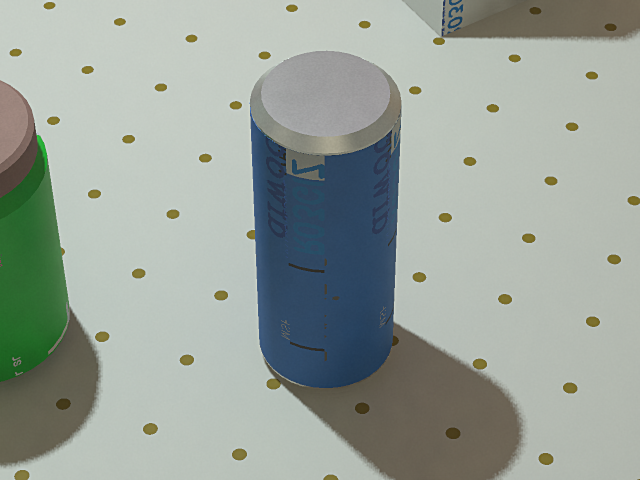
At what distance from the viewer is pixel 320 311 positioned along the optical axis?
697 mm

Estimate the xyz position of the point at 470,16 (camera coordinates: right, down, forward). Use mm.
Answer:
(71, -105, 885)

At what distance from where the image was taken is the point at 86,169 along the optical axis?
2.695 ft

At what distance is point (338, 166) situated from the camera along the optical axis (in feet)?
2.113

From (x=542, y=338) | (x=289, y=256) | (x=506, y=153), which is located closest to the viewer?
(x=289, y=256)

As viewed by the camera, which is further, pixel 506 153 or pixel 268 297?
pixel 506 153

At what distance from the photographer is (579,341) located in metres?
0.752

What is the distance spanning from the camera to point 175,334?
755 mm

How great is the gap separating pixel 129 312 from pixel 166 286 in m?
0.020

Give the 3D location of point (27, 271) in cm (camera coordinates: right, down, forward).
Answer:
(-10.9, 1.2, 70.0)

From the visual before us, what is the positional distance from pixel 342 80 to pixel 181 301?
0.150 m

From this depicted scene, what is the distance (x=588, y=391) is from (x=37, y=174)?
22.9cm

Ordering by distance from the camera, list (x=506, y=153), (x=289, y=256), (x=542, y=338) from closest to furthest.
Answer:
(x=289, y=256) → (x=542, y=338) → (x=506, y=153)

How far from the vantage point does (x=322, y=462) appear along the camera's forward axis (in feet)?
2.331

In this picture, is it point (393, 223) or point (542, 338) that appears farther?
point (542, 338)

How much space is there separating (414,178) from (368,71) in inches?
6.29

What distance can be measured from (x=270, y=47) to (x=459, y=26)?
9.0cm

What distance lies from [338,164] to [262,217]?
0.161 ft

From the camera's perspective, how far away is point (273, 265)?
691 millimetres

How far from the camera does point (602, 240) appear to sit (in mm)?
791

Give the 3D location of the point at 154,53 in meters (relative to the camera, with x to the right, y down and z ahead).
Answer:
(-0.077, -0.087, 0.875)

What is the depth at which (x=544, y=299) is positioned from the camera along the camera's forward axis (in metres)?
0.768

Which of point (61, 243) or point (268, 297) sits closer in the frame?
point (268, 297)
